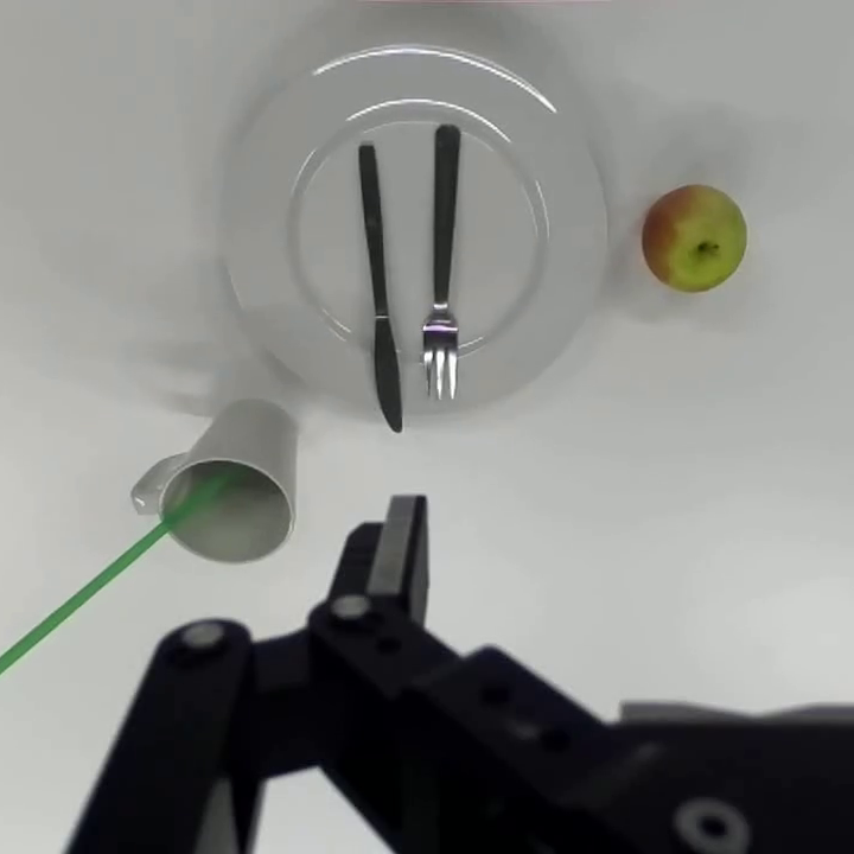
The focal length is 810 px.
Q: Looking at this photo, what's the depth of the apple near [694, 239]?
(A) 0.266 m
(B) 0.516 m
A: (B) 0.516 m
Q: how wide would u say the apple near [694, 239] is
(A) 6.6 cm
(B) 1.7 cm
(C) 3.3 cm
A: (A) 6.6 cm
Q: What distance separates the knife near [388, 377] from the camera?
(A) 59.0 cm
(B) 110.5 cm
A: (A) 59.0 cm
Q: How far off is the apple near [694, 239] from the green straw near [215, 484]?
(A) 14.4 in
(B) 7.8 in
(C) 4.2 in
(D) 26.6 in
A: (A) 14.4 in
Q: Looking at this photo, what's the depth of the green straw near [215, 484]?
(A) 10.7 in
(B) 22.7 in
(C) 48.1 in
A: (B) 22.7 in
